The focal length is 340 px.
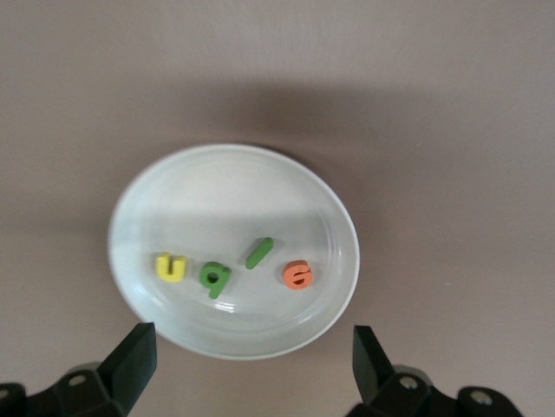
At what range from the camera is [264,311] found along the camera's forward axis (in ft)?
1.03

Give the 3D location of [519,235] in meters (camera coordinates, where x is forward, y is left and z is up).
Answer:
(0.280, -0.202, -0.022)

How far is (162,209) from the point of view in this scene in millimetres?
274

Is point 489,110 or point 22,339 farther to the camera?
point 22,339

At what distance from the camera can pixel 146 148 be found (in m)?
0.26

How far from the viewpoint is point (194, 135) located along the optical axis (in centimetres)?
25.7

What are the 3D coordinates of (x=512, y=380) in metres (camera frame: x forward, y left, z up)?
(0.342, -0.240, -0.176)

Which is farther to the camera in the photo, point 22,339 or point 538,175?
point 22,339

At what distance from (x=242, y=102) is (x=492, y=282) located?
0.875 ft

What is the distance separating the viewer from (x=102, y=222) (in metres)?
0.29

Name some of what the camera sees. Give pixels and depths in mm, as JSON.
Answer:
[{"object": "beige plate", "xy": [225, 187], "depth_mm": 268}]

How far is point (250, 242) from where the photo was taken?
287 mm

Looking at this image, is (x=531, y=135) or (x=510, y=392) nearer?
(x=531, y=135)

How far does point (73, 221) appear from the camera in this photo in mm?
290

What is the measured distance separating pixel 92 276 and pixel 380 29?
31.7 centimetres

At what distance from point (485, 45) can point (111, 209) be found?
310mm

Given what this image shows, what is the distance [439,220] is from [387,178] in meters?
0.06

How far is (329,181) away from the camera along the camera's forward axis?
26.8 cm
